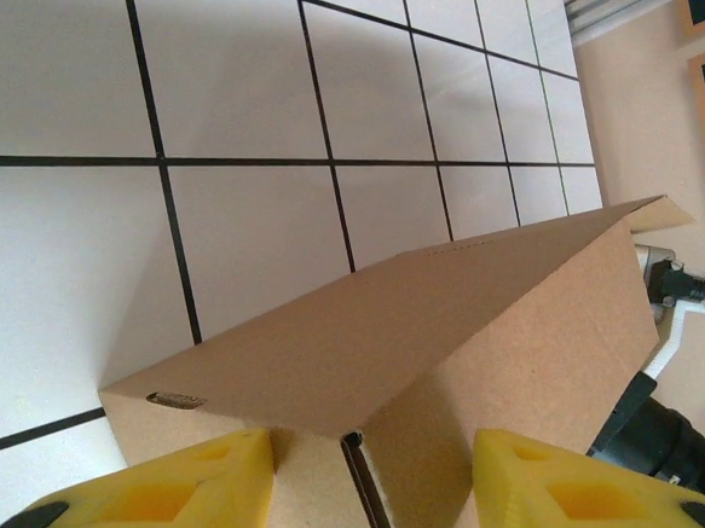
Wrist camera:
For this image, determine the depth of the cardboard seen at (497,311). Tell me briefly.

115 millimeters from the camera.

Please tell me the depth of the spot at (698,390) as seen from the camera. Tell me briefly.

Looks like 528 millimeters.

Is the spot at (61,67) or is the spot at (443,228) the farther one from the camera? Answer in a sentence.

The spot at (443,228) is further away.

